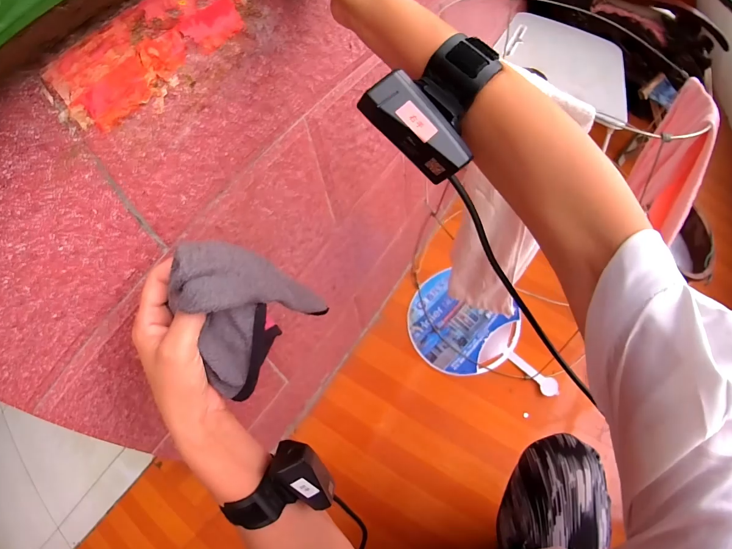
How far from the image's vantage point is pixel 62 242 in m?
0.192

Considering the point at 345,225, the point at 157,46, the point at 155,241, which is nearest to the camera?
the point at 157,46

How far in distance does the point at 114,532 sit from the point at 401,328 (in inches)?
32.88

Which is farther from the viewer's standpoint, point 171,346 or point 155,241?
point 155,241

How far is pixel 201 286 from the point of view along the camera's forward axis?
8.19 inches

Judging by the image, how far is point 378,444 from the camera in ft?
2.280

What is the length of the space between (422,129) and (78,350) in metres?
0.303

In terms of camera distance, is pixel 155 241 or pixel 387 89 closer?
pixel 387 89

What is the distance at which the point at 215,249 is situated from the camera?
0.734 feet

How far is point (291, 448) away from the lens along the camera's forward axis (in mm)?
259

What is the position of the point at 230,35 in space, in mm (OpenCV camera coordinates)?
(-97, -190, 237)

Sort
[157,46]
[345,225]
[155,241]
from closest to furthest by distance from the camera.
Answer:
[157,46] < [155,241] < [345,225]

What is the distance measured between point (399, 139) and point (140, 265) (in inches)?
8.68

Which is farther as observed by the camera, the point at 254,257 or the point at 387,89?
the point at 254,257

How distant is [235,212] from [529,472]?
1.390 feet

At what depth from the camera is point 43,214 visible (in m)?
0.171

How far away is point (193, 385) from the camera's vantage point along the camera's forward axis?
21.7 cm

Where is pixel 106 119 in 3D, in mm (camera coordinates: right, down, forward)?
(-162, -103, 184)

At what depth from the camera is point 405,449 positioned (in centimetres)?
68.7

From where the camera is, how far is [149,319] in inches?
8.73

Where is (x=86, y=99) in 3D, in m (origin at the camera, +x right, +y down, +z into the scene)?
(-0.166, -0.111, 0.165)

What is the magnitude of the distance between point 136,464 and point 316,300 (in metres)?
0.720

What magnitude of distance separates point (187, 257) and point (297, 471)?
0.174m
